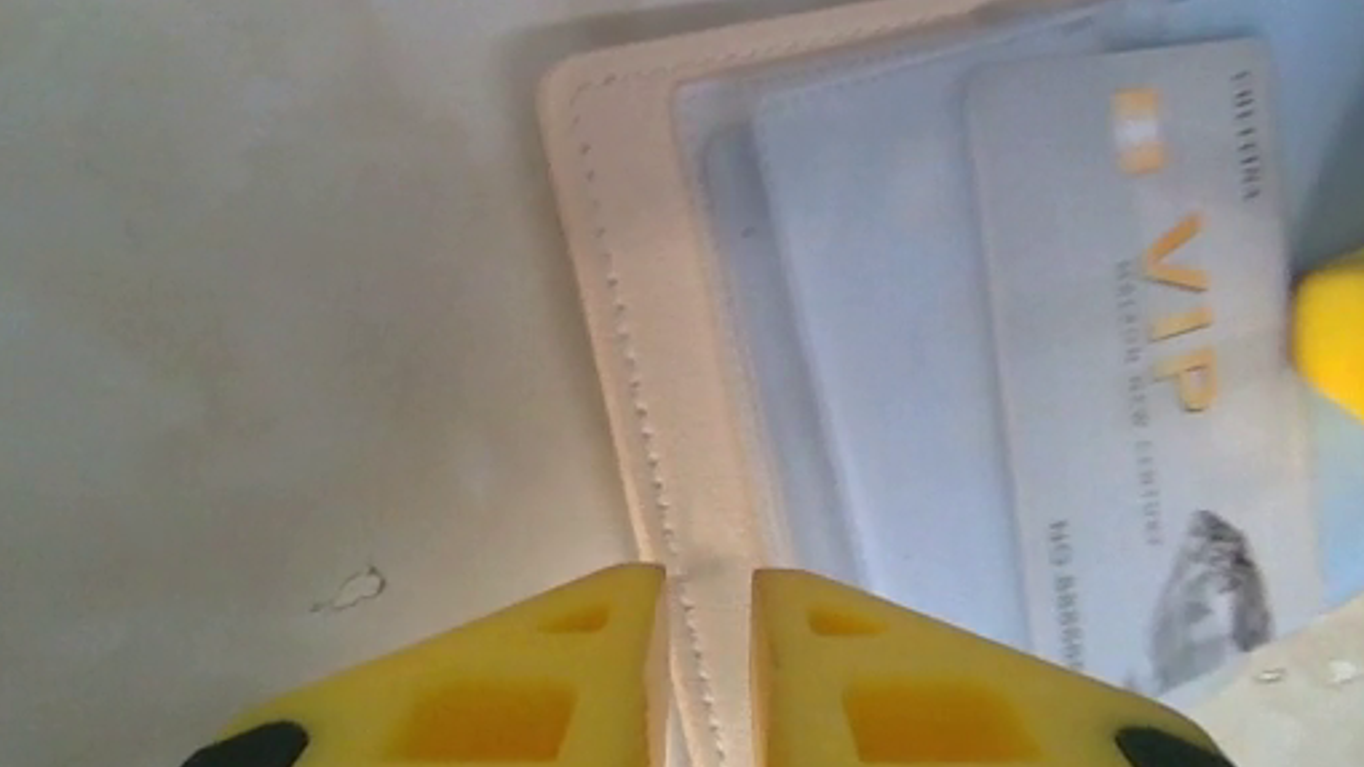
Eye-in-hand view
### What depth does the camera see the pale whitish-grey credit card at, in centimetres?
14.0

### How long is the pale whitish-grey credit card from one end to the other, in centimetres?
8.8

